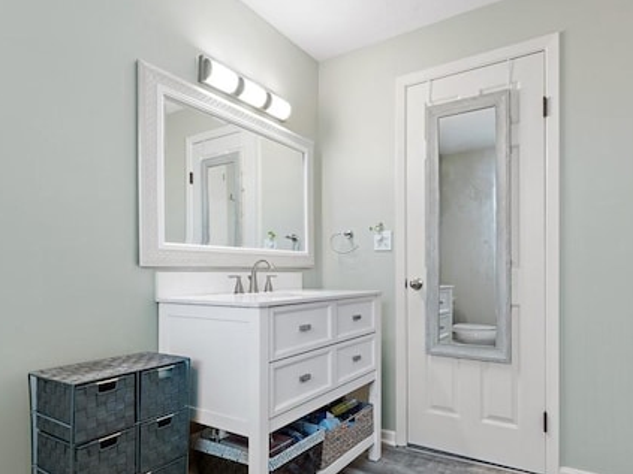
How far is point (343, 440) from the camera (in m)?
1.906
